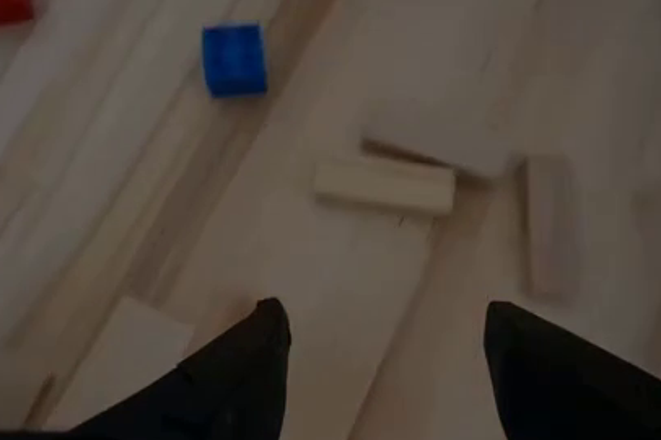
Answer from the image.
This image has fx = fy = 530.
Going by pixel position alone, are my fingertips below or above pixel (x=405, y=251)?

In the shot, the fingertips are below pixel (x=405, y=251).

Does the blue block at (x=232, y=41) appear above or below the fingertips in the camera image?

In the camera image, the blue block at (x=232, y=41) is above the fingertips.

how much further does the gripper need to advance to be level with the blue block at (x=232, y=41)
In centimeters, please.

Roughly 20.2 centimeters.

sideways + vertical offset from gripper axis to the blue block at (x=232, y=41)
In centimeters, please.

Shift 7.1 centimeters left and 5.9 centimeters up.

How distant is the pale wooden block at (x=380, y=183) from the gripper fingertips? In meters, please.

0.172 meters.

